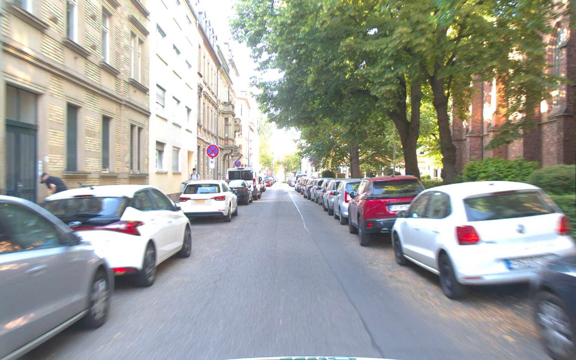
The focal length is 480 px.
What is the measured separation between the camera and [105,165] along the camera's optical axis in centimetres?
1754

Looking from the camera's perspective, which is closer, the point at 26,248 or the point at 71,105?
the point at 26,248

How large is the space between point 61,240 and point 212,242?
744 centimetres

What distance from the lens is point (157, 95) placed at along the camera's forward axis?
23.7 meters

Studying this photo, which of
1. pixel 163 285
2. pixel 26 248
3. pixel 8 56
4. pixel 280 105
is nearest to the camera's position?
pixel 26 248

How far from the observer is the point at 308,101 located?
27571mm

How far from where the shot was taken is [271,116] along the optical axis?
29.1m

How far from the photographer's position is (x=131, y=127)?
19.7 m

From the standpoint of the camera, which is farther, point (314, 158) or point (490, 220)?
point (314, 158)

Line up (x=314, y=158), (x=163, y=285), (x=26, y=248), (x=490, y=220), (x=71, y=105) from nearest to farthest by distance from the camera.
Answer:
(x=26, y=248) → (x=490, y=220) → (x=163, y=285) → (x=71, y=105) → (x=314, y=158)

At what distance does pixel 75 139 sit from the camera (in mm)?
14823

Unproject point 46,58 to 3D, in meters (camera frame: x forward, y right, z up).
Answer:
(12.68, -6.44, 2.95)

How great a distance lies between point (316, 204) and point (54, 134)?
1744 cm

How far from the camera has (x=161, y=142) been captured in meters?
24.7

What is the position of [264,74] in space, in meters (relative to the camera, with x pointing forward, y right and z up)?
(31.21, -1.85, 6.28)

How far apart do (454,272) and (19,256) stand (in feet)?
16.7

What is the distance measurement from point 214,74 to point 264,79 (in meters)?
16.4

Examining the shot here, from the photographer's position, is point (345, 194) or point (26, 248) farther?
point (345, 194)

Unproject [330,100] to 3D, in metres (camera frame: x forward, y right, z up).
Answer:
(28.20, 2.20, 4.24)

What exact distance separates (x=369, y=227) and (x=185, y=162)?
21.5 m

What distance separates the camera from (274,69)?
67.0 ft

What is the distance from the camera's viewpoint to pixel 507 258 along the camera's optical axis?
6.06m

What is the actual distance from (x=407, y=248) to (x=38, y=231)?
6201mm
